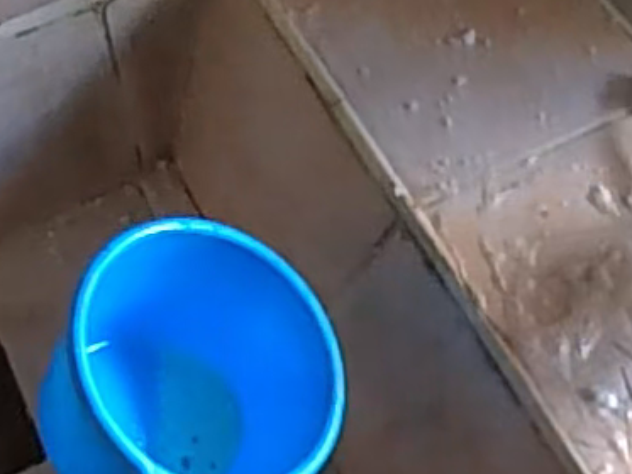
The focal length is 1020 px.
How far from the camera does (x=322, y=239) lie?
690mm

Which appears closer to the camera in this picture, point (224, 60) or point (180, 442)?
point (180, 442)

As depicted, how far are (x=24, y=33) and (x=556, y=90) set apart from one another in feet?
1.177

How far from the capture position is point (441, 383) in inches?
24.69

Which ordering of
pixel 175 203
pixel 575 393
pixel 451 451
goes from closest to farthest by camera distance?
1. pixel 575 393
2. pixel 451 451
3. pixel 175 203

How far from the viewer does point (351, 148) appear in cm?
64.9

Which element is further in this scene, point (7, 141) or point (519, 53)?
point (7, 141)

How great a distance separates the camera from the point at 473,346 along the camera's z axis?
1.958 feet

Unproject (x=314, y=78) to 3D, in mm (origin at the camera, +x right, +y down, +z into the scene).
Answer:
(-1, -104, 666)

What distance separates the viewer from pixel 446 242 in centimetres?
60.6

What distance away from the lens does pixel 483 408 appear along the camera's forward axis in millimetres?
601

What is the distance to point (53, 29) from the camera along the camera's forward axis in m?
0.694

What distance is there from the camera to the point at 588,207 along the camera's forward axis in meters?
0.621

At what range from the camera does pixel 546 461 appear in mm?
568

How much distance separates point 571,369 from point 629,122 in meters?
0.176

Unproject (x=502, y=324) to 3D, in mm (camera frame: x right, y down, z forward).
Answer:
(103, 48, 582)

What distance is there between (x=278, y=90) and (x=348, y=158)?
0.081 m

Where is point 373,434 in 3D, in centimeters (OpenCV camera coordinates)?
(3.7, 12.9, 68.2)

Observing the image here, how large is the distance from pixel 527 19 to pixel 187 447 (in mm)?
357

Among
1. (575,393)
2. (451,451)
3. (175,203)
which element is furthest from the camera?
(175,203)

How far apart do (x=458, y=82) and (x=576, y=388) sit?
0.212 meters

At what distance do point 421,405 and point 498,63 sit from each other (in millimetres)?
226

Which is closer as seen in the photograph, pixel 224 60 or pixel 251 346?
pixel 251 346
